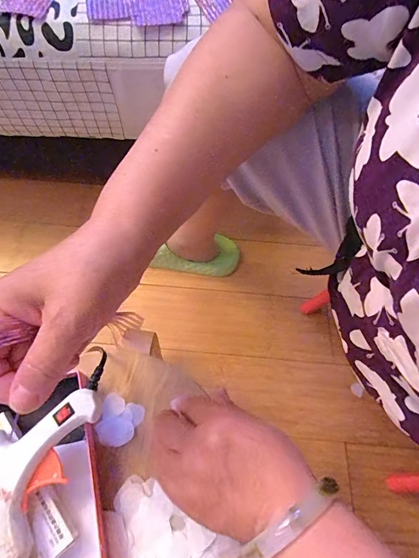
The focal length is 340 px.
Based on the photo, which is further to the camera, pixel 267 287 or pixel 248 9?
pixel 267 287

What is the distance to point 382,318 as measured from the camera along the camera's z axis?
0.881 feet

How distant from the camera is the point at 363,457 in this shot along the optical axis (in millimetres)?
616

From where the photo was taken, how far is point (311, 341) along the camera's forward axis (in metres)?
0.678

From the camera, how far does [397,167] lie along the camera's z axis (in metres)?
0.195

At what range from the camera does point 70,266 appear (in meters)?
0.184

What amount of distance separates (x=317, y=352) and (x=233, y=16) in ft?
1.905

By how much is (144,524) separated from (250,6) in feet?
1.342

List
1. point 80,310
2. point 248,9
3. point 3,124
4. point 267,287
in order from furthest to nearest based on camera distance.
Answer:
point 267,287 > point 3,124 > point 248,9 > point 80,310

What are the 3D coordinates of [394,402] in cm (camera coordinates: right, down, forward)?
(15.2, 10.0, 30.5)

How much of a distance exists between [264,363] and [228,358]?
0.068 m

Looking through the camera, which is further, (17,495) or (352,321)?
(352,321)

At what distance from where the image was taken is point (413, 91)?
18.4 cm

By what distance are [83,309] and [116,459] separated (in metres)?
0.195

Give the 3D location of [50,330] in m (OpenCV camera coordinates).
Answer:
(-0.084, 0.027, 0.175)

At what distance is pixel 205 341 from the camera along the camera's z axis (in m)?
0.676

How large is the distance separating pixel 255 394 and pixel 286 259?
0.285m

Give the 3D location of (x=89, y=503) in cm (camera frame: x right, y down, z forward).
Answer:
(-10.1, 18.3, 29.2)

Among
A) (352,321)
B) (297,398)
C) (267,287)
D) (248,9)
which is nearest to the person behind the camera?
(248,9)

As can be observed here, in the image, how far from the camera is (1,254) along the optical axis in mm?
695

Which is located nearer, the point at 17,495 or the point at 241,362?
the point at 17,495

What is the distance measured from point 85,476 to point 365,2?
0.396 m

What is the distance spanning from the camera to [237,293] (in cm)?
71.9
